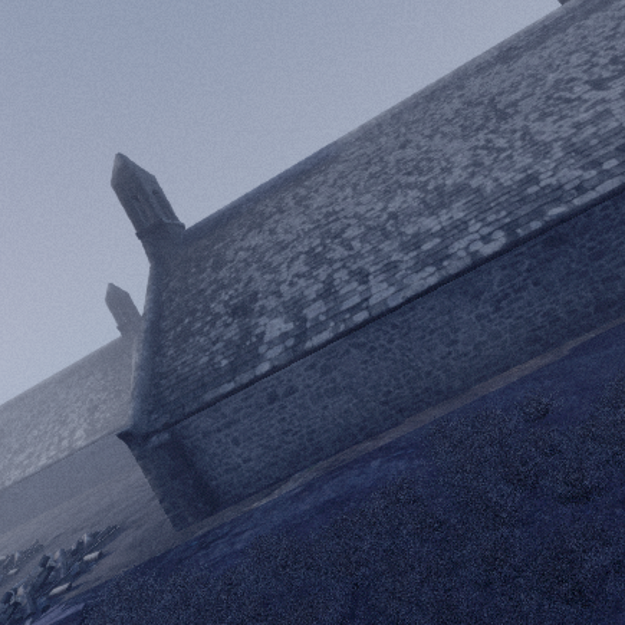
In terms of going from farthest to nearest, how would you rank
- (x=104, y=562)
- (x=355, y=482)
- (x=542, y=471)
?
(x=104, y=562)
(x=355, y=482)
(x=542, y=471)

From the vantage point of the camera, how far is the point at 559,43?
15190 mm

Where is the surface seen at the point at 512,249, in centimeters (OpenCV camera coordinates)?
(494, -156, 1110)

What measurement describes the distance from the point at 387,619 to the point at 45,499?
35.7m

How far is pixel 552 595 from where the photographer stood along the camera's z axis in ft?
14.0

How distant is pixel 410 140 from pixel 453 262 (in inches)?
248

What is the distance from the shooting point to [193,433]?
43.7 feet

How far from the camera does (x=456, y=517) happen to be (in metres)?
6.51

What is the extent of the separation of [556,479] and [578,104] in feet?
37.2

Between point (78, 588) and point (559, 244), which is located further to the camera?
point (78, 588)

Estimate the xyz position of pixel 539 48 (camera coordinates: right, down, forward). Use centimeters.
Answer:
(793, -921, 1560)

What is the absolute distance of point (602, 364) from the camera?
29.6 ft

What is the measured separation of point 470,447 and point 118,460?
30305 mm

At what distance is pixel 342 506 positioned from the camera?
9.21 m

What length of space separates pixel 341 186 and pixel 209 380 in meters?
7.93

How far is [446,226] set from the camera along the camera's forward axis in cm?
1247

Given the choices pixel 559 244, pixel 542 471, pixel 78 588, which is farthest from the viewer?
pixel 78 588

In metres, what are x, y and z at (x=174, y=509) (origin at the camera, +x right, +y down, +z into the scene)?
(-3.89, 5.59, 13.29)

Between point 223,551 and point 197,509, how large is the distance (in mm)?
3122

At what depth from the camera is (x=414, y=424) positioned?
11.4 meters

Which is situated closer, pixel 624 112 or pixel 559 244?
pixel 559 244

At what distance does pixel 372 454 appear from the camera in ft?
36.1
